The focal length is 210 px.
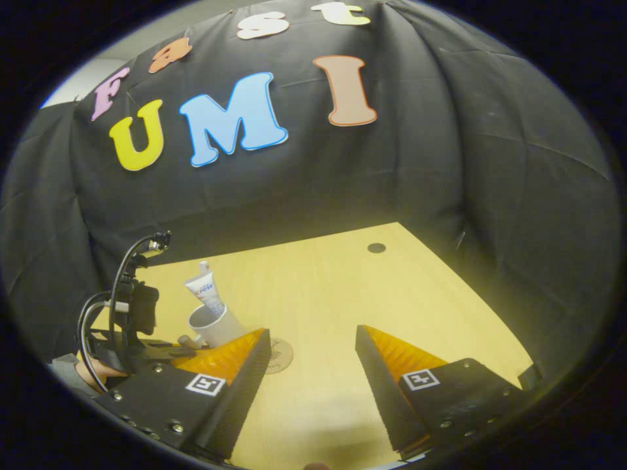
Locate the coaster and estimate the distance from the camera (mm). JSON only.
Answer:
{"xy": [281, 356], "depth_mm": 300}

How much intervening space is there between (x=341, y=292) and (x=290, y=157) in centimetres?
46.8

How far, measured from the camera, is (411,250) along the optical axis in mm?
552

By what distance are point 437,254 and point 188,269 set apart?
0.92 metres

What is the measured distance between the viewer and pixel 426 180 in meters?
0.60

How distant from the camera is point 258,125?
559 millimetres

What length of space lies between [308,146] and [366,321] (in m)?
0.56

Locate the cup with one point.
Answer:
(214, 324)

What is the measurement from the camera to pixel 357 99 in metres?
0.52

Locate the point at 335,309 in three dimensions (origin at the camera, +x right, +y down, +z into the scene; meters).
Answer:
(0.045, 0.170, 0.397)

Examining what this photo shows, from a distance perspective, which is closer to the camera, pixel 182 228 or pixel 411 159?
pixel 411 159

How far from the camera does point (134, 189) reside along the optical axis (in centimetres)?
62.5

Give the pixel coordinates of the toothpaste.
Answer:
[203, 290]

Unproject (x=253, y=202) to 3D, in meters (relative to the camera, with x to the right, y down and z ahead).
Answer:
(-0.202, -0.124, 0.679)

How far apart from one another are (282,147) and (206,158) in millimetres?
270

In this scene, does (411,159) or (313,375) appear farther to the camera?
(411,159)

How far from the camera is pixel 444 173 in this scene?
0.57m

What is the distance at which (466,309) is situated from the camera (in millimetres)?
313

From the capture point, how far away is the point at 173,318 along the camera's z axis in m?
0.41

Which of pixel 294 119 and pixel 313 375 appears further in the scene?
pixel 294 119
